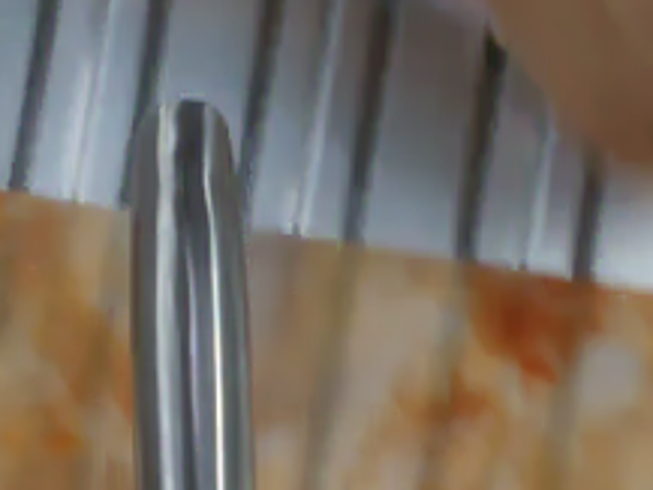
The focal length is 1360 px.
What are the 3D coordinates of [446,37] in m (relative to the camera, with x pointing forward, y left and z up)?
(0.494, -0.042, 0.073)

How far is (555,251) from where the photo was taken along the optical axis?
0.482 metres

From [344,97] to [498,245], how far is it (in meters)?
0.075

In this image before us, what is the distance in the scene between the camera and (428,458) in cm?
46.8

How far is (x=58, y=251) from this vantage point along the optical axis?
1.568 feet

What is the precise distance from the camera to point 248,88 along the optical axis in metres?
0.490

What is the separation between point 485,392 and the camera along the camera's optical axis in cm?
47.3

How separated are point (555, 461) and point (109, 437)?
154mm

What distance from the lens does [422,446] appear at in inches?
18.46

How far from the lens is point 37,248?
18.81 inches

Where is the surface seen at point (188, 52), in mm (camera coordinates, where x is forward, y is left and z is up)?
(492, 50, 69)

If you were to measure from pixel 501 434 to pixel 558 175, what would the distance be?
0.093 m

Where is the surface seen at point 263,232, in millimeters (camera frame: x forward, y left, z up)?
(481, 22, 4)

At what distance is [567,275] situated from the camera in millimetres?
481

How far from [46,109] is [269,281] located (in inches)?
4.01

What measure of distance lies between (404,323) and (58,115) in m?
0.144

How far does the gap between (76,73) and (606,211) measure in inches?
7.63

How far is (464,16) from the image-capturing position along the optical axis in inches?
19.51
